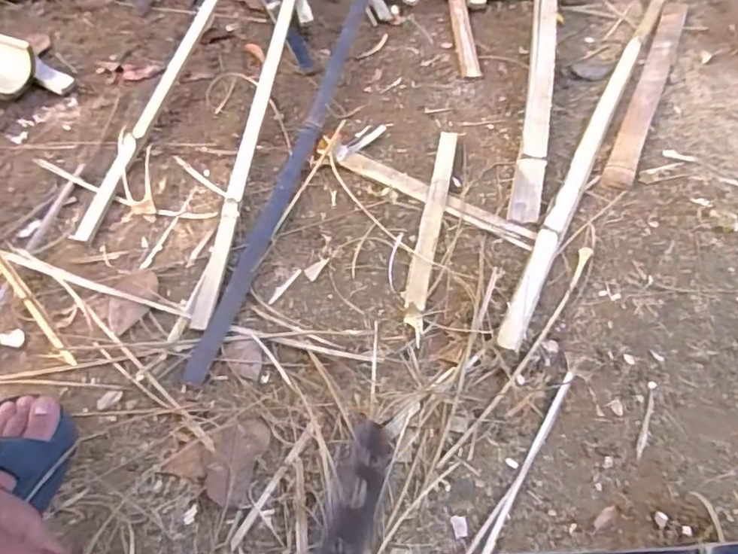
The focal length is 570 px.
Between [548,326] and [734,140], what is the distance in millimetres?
491

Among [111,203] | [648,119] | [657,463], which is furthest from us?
[648,119]

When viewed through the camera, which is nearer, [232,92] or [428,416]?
[428,416]

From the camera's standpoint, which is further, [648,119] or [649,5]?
[649,5]

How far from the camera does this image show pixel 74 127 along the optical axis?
2.817ft

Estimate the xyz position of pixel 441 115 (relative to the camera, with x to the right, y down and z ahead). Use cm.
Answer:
(11.6, -26.0, 91.3)

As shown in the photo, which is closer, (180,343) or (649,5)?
(180,343)

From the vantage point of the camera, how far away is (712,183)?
2.761 feet

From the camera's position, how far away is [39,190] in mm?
776

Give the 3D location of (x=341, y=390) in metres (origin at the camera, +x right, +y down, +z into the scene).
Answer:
(-0.031, 0.128, 0.641)

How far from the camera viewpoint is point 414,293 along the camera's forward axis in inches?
28.16

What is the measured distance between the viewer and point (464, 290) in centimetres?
72.2

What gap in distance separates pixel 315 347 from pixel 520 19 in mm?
780

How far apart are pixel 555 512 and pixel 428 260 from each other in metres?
0.330

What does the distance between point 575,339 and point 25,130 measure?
83.4 centimetres

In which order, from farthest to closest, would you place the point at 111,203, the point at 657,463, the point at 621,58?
the point at 621,58 > the point at 111,203 > the point at 657,463

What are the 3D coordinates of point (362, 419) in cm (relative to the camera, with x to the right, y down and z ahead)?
(-0.7, 15.6, 62.0)

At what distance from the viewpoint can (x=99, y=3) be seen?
3.397ft

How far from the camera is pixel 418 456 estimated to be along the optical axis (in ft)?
1.973

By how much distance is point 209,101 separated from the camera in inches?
35.69

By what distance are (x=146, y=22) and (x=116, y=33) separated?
5.6 cm

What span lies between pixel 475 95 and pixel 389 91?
0.144 meters

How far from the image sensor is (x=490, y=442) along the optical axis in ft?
2.016
